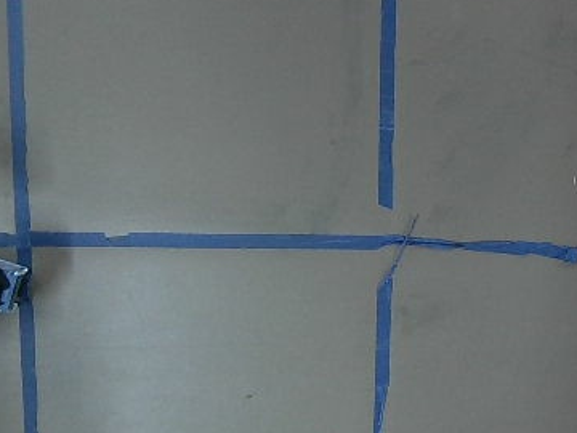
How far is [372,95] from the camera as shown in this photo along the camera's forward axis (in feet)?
1.646

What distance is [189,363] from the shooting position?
1.705 feet

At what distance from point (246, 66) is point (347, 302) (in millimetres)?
172

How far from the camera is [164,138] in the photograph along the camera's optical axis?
514 millimetres

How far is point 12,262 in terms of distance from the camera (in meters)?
0.525

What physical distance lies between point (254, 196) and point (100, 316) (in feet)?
0.441

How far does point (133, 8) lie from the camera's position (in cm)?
50.9

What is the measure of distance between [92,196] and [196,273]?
86mm

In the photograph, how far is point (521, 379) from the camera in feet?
1.652

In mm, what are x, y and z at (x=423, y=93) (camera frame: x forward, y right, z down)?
(499, 91, -82)

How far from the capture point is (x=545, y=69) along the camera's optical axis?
491 millimetres

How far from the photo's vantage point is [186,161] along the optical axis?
513mm

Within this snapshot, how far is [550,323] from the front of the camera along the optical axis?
1.641 feet

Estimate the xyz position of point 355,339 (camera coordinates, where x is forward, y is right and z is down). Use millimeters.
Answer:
(510, 46, 85)

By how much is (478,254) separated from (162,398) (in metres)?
0.241

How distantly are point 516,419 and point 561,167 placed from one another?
0.179 meters

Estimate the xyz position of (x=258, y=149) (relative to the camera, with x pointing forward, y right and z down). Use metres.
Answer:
(0.510, -0.019, -0.044)

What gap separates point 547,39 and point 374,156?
0.139 m
